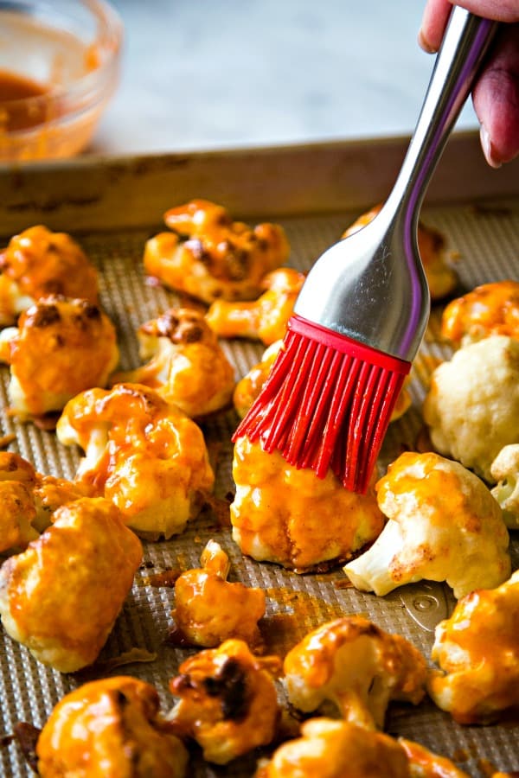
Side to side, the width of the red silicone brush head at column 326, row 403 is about 4.4 cm.
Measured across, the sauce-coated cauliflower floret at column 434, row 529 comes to 4.4 cm.
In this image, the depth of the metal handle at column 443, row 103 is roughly 48.5 cm.
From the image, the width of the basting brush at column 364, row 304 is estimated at 3.7 cm.
